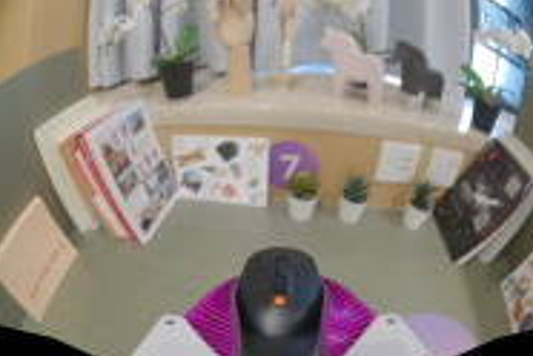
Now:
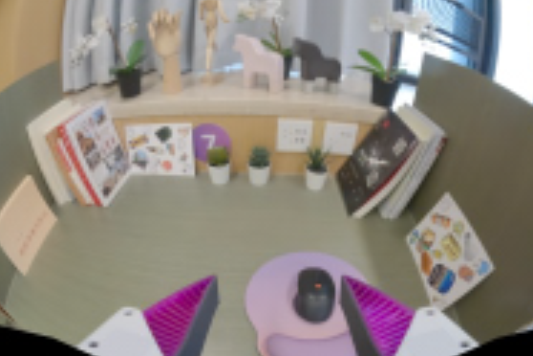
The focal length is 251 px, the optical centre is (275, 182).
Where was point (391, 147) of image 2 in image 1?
[503, 186]
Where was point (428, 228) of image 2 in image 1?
[524, 275]
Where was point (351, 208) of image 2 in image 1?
[454, 253]
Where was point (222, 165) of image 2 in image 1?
[309, 196]
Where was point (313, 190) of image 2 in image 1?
[411, 230]
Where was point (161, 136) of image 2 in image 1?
[224, 153]
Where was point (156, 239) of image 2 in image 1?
hidden
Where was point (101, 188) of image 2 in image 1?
[139, 219]
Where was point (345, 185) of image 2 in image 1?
[445, 224]
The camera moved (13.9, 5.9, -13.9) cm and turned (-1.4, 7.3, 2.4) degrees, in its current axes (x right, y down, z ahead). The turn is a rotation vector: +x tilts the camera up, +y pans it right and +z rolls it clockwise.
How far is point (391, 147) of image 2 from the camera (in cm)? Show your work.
In image 1: (503, 186)
Lens distortion: too large to triangulate
Depth by eye ≈ 52.8 cm
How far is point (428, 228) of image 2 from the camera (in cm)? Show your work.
In image 1: (524, 275)
Lens distortion: too large to triangulate
Depth by eye ≈ 46.6 cm
